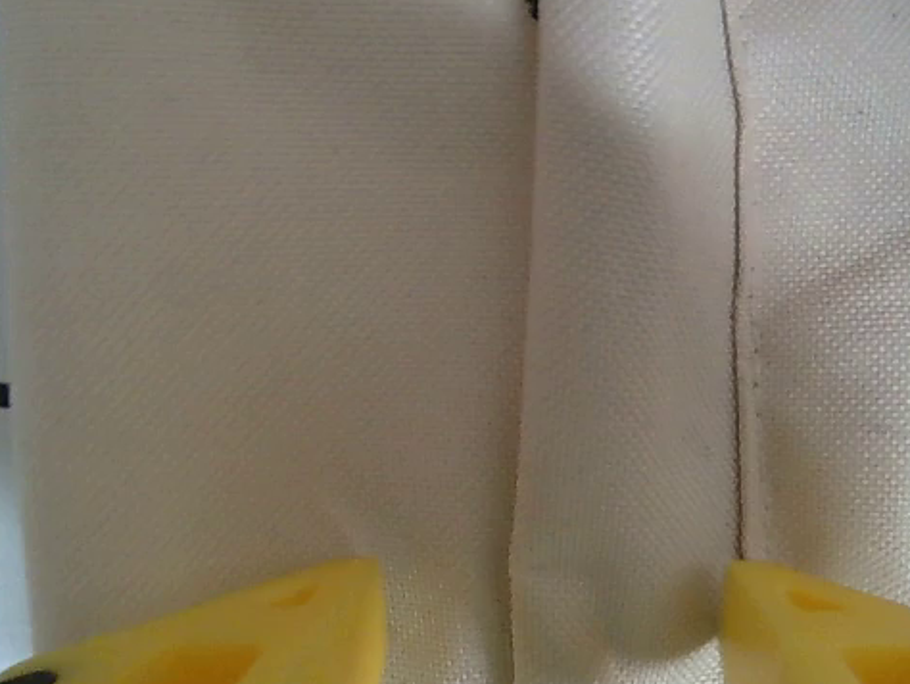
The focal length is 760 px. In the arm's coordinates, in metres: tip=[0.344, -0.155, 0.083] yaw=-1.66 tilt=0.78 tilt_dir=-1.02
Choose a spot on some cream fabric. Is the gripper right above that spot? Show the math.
Cream fabric: at (759, 254)
Going straight down, the gripper lands at: (512, 573)
Offset right in the image ≈ 0.031 m
Offset up in the image ≈ 0.042 m
Image right, in the arm's axes = (cos(yaw), sin(yaw)) = (cos(-1.66), sin(-1.66)) = (-0.089, -0.996)
Image up, in the arm's axes = (-sin(yaw), cos(yaw)) = (0.996, -0.089)
Move = offset right · image right + offset up · image up = 0.031 · (-0.089, -0.996) + 0.042 · (0.996, -0.089) = (0.039, -0.035) m
Target = tip + move = (0.344, -0.155) + (0.039, -0.035) = (0.383, -0.190) m
Distance to move = √(0.039² + (-0.035)²) = 0.052 m
Lined up (within 0.02 m)? 0.052 ≥ 0.02, so no
